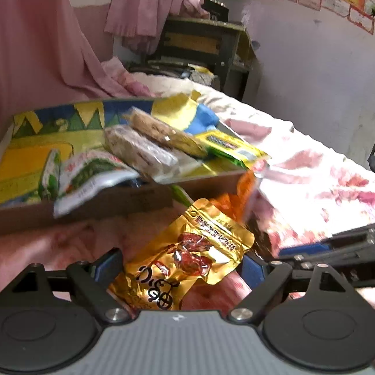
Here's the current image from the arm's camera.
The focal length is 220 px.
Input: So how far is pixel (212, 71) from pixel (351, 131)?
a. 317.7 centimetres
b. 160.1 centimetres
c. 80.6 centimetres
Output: b. 160.1 centimetres
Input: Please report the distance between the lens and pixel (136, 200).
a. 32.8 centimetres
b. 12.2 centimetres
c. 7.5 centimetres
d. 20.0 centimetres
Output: d. 20.0 centimetres
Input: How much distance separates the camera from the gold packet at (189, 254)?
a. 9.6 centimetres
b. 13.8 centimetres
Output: b. 13.8 centimetres
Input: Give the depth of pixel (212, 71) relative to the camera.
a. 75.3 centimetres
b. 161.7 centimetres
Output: a. 75.3 centimetres
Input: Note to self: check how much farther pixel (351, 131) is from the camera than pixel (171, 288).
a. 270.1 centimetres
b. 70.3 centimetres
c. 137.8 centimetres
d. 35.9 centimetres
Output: c. 137.8 centimetres
